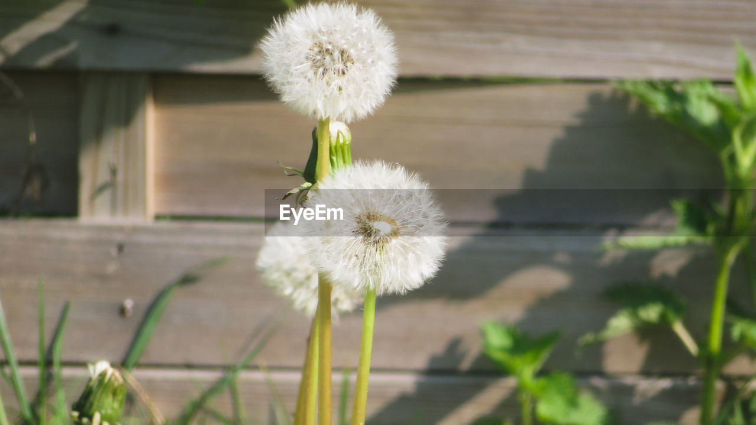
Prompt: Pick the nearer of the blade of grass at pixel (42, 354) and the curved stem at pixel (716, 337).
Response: Should be the blade of grass.

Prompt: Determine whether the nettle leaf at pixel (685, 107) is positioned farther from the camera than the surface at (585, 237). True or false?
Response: false

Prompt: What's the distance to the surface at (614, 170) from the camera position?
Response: Its depth is about 314 mm.

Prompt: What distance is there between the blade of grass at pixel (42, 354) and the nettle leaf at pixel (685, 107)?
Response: I'd say 259 mm.

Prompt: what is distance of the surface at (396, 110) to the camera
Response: 310 mm from the camera.

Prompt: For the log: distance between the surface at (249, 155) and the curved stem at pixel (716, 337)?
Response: Best guess: 222 mm.

